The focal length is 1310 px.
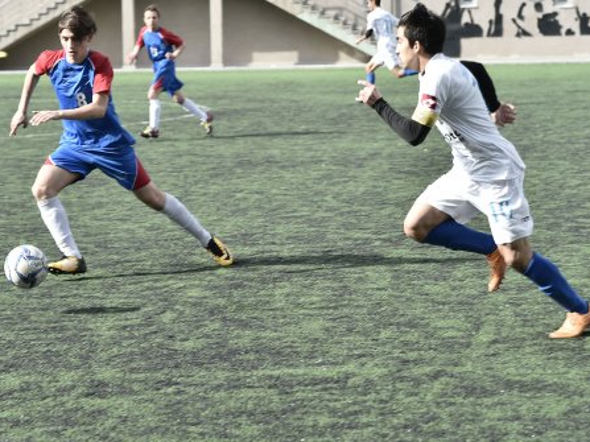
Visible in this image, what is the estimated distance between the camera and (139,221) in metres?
10.6

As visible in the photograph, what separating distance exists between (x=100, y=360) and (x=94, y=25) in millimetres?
2787

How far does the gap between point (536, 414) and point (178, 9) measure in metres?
43.7

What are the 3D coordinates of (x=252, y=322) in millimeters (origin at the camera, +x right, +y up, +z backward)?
(-223, -536, -6891)

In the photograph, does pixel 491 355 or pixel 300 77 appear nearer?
pixel 491 355

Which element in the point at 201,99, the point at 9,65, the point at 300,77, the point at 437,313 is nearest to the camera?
the point at 437,313

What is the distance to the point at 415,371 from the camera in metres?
5.85

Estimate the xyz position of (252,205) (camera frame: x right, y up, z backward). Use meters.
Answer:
(-0.37, 0.14, -11.33)

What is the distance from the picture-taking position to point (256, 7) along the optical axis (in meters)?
47.6

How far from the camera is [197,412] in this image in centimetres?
529

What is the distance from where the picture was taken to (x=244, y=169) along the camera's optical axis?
1387 centimetres

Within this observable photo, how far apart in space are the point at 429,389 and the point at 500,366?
52cm

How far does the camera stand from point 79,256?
27.3ft

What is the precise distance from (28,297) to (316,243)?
242cm

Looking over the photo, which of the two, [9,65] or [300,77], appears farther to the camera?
[9,65]

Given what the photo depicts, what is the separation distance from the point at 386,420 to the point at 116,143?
12.3 ft

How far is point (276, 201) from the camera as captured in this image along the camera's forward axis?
1156 cm

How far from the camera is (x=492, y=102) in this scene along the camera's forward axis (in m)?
6.56

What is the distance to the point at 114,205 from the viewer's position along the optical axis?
1157 centimetres

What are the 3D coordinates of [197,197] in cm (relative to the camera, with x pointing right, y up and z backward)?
(-89, 22, -1191)

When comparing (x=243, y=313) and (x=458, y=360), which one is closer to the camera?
(x=458, y=360)

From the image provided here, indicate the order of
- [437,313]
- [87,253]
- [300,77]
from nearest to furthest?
[437,313], [87,253], [300,77]

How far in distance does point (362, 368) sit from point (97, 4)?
142 ft
